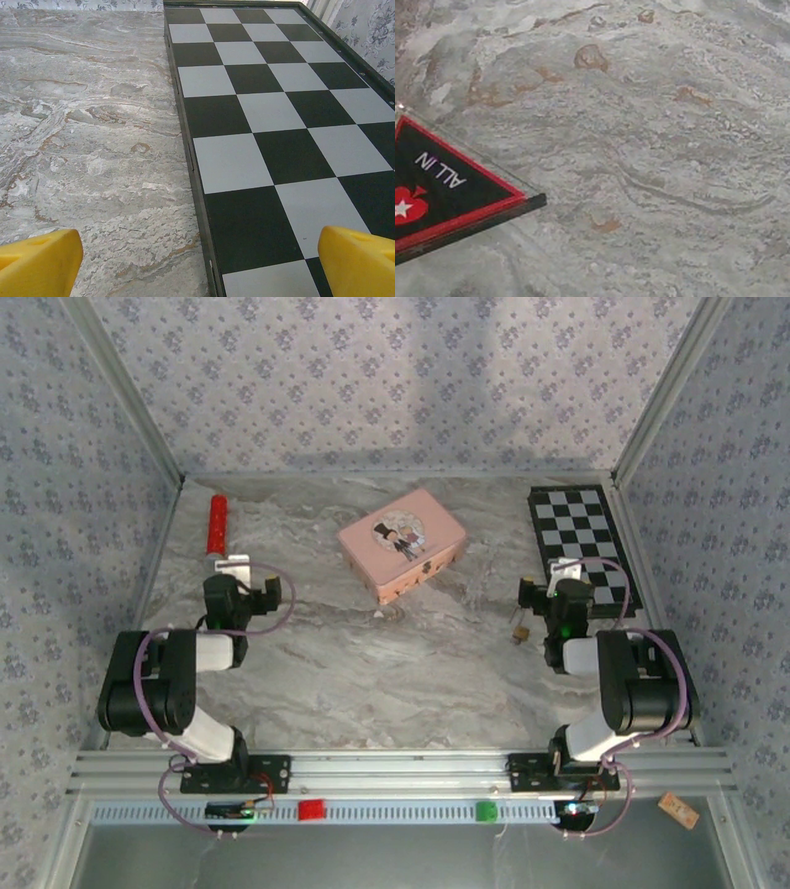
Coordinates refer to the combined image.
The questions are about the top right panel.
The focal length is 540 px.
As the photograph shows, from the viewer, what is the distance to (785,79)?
0.689 feet

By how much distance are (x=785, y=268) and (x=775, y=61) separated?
88 millimetres

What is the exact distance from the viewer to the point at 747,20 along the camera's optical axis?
230mm

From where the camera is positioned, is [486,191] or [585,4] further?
[585,4]

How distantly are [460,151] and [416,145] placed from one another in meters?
0.02

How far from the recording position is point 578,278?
0.541 feet

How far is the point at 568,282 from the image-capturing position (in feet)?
0.54

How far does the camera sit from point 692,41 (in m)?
0.22

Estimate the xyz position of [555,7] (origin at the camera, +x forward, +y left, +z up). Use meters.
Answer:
(0.239, 0.016, 0.062)

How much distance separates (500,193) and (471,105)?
4.7 cm

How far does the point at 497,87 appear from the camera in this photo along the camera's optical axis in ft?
0.69

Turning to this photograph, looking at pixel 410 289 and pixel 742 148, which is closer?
pixel 410 289

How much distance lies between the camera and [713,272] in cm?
16.5

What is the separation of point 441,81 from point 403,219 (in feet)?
0.22

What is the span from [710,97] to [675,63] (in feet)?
0.07

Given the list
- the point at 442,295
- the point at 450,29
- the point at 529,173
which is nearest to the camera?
the point at 442,295

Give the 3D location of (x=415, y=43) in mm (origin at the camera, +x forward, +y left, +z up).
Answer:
(228, 76, 45)

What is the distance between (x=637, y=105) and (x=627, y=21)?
0.155 ft

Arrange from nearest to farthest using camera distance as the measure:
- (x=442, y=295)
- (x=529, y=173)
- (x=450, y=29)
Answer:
1. (x=442, y=295)
2. (x=529, y=173)
3. (x=450, y=29)

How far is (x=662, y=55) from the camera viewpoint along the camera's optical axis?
0.719 ft

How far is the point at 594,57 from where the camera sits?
22.0cm

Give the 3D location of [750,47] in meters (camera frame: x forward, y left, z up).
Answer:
(0.221, -0.063, 0.041)
